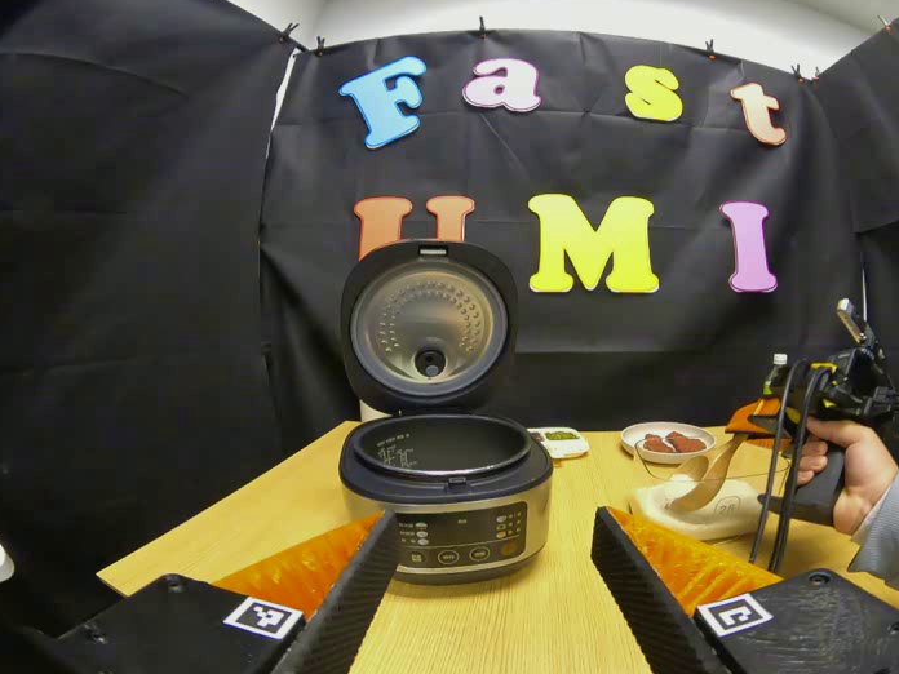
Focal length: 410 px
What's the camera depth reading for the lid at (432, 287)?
48.2 centimetres
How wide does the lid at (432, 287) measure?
21.3 centimetres
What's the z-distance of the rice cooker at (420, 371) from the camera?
52.1 centimetres
